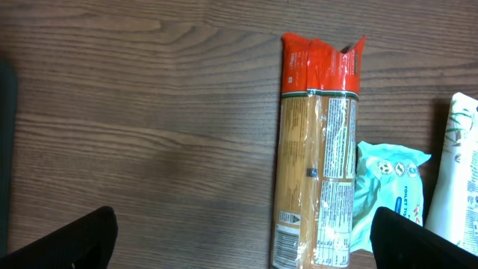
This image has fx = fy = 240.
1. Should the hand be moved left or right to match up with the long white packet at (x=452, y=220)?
right
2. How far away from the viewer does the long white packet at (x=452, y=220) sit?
23.1 cm
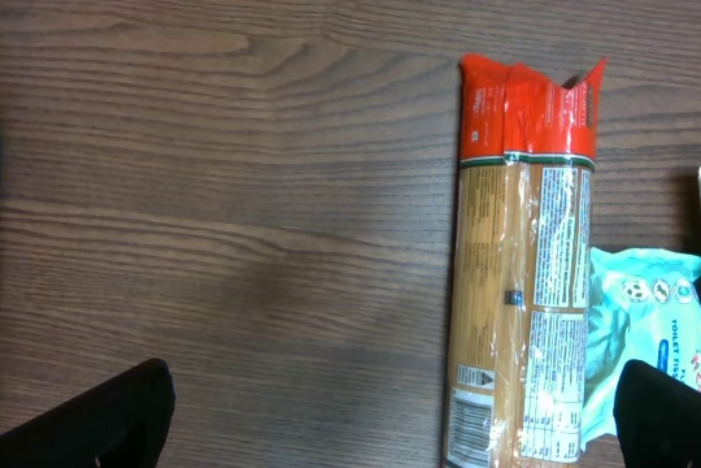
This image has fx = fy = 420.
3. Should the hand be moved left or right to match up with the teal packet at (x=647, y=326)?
right
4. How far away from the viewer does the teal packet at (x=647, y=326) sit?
24.1 cm
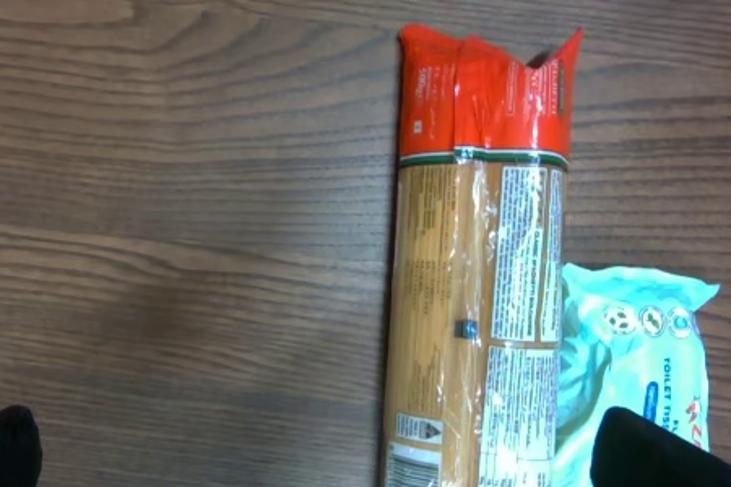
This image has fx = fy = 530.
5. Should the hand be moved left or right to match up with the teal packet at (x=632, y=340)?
right
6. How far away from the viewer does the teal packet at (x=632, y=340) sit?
24.2 cm
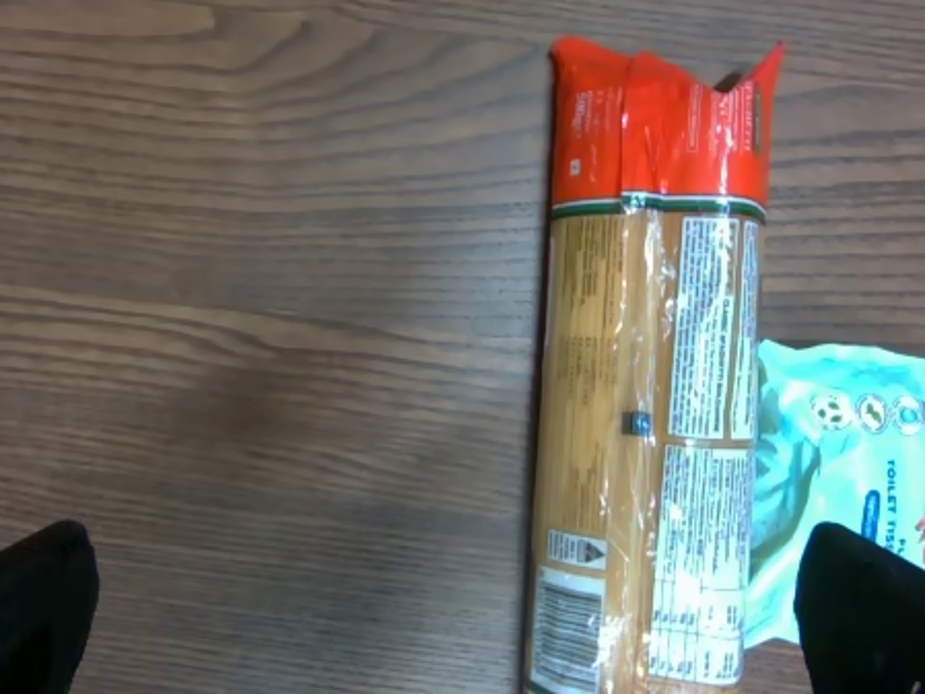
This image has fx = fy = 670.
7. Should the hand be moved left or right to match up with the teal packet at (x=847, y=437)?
right
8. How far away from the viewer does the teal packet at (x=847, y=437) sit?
24.2 cm
